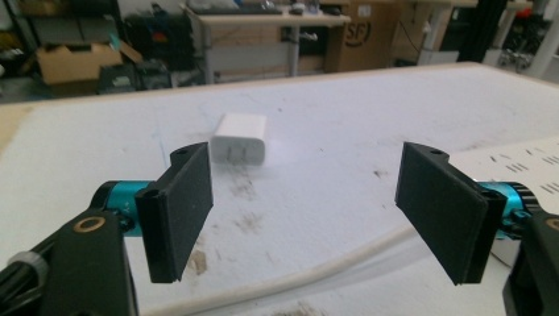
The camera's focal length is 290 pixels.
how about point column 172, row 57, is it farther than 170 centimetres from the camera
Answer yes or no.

yes

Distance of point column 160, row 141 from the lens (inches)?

11.2 inches

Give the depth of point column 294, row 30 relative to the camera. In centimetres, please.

185.9 centimetres

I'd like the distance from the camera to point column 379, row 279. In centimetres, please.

16.6 centimetres

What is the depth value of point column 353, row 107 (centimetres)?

38.0 centimetres

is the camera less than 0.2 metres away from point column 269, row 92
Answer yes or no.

no

